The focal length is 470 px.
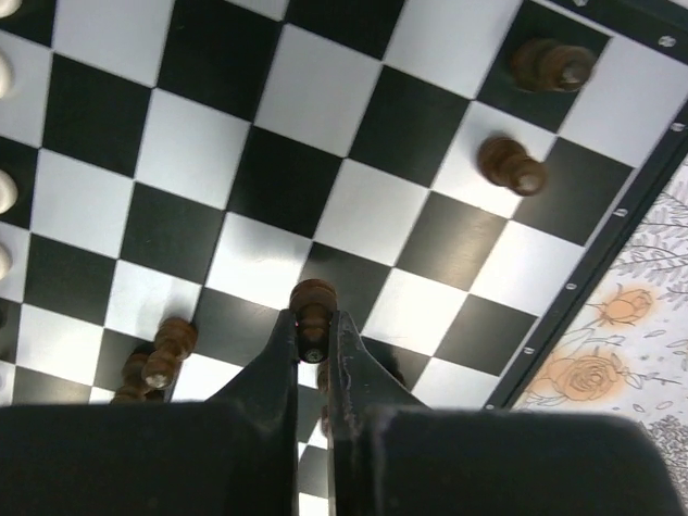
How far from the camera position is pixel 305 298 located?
5.70 inches

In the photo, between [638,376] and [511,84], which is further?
[638,376]

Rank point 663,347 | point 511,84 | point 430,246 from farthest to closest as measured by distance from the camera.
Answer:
1. point 663,347
2. point 430,246
3. point 511,84

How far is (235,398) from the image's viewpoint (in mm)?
78

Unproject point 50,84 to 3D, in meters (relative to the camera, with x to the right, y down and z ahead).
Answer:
(-0.092, -0.054, 0.142)

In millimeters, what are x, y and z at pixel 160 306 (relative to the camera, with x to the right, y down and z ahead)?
(-71, 19, 176)

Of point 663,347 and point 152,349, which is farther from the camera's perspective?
point 663,347

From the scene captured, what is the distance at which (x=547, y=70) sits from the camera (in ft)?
0.42

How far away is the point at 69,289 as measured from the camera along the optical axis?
171 mm

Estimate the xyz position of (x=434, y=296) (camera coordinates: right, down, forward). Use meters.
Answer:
(0.034, 0.015, 0.181)

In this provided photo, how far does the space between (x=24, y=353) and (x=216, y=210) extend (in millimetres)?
104

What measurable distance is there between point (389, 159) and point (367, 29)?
0.04 m

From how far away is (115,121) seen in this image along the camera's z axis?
0.15 meters

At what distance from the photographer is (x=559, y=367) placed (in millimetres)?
220

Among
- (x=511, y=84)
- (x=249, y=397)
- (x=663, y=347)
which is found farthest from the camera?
(x=663, y=347)

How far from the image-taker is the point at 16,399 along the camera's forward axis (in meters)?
0.19

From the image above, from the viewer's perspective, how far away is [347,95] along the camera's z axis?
0.488 feet

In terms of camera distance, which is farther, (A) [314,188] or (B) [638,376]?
(B) [638,376]

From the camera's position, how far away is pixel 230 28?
0.456ft

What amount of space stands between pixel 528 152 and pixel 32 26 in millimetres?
160

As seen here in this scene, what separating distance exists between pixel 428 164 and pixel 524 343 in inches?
3.40

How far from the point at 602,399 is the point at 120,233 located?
0.23 meters

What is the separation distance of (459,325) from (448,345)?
0.034 ft
